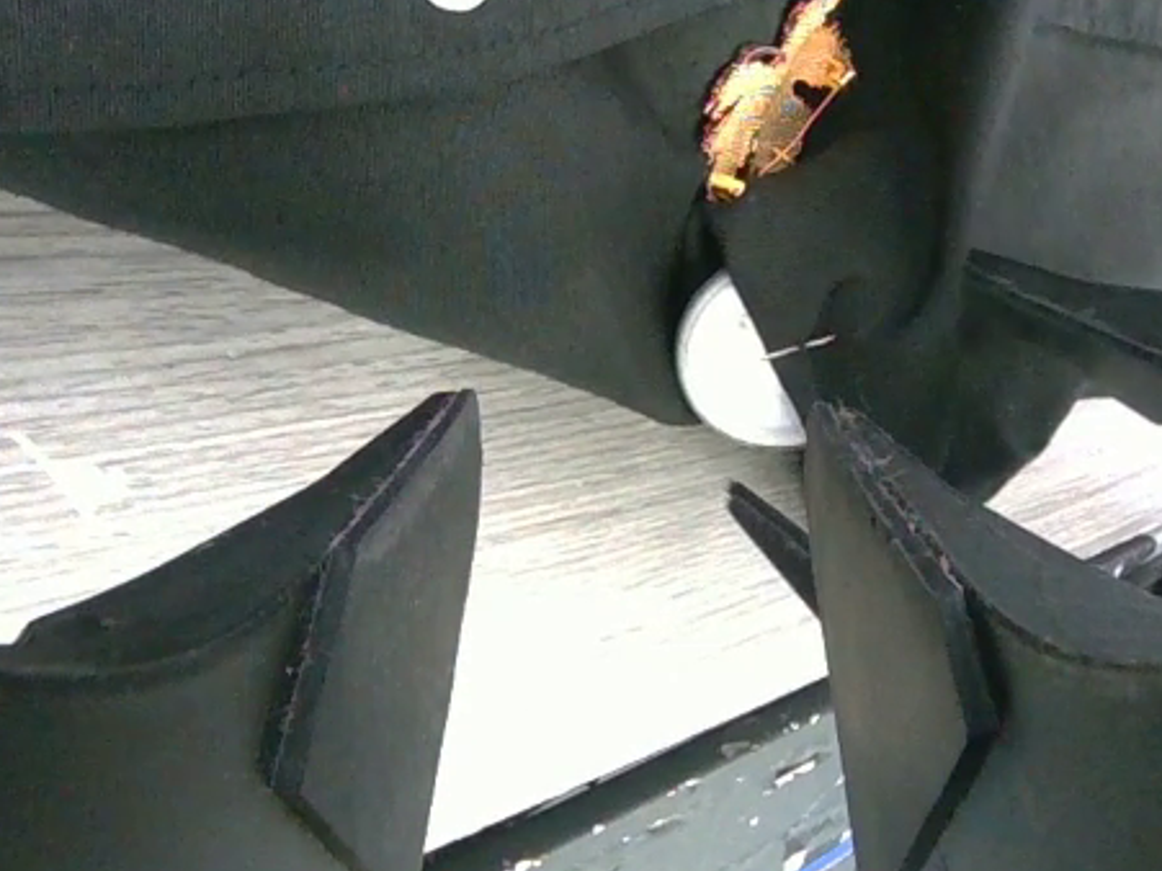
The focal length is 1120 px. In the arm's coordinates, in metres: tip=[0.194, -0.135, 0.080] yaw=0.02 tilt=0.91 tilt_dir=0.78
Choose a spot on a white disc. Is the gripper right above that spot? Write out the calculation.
White disc: at (730, 362)
Going straight down, the gripper lands at: (453, 329)
Gap right in the picture ≈ 0.055 m
Gap up in the picture ≈ -0.017 m
Picture right, in the arm's axes = (cos(yaw), sin(yaw)) = (cos(0.02), sin(0.02)) = (1.000, 0.020)
Picture up, in the arm's axes = (-sin(yaw), cos(yaw)) = (-0.020, 1.000)
Move = gap right × picture right + gap up × picture up = 0.055 × (1.000, 0.020) + (-0.017) × (-0.020, 1.000) = (0.055, -0.016) m
Target = tip + move = (0.194, -0.135) + (0.055, -0.016) = (0.249, -0.151) m
Distance to move = √(0.055² + (-0.016)²) = 0.057 m
Lined up (within 0.02 m)? 0.057 ≥ 0.02, so no
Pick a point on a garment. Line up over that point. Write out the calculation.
Garment: at (209, 91)
Going straight down, the gripper lands at: (453, 329)
Gap right in the picture ≈ -0.040 m
Gap up in the picture ≈ 0.044 m
Picture right, in the arm's axes = (cos(yaw), sin(yaw)) = (cos(0.02), sin(0.02)) = (1.000, 0.020)
Picture up, in the arm's axes = (-sin(yaw), cos(yaw)) = (-0.020, 1.000)
Move = gap right × picture right + gap up × picture up = -0.040 × (1.000, 0.020) + 0.044 × (-0.020, 1.000) = (-0.041, 0.043) m
Target = tip + move = (0.194, -0.135) + (-0.041, 0.043) = (0.153, -0.092) m
Distance to move = √((-0.041)² + 0.043²) = 0.059 m
Already lined up (within 0.02 m)? 0.059 ≥ 0.02, so no
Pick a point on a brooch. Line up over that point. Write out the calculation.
Brooch: at (776, 91)
Going straight down, the gripper lands at: (453, 329)
Gap right in the picture ≈ 0.073 m
Gap up in the picture ≈ 0.033 m
Picture right, in the arm's axes = (cos(yaw), sin(yaw)) = (cos(0.02), sin(0.02)) = (1.000, 0.020)
Picture up, in the arm's axes = (-sin(yaw), cos(yaw)) = (-0.020, 1.000)
Move = gap right × picture right + gap up × picture up = 0.073 × (1.000, 0.020) + 0.033 × (-0.020, 1.000) = (0.072, 0.034) m
Target = tip + move = (0.194, -0.135) + (0.072, 0.034) = (0.266, -0.101) m
Distance to move = √(0.072² + 0.034²) = 0.080 m
Already lined up (within 0.02 m)? 0.080 ≥ 0.02, so no
